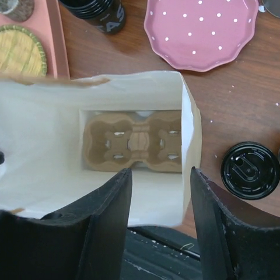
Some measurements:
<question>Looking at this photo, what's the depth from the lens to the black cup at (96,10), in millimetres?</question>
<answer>363 millimetres</answer>
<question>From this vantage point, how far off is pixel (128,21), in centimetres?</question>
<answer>45.6 centimetres</answer>
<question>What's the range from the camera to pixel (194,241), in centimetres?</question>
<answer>42.9 centimetres</answer>
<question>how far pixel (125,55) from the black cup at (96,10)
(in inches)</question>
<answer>4.3 inches</answer>
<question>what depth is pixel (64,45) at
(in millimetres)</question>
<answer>496 millimetres</answer>
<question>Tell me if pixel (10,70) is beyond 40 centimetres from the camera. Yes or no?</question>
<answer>yes</answer>
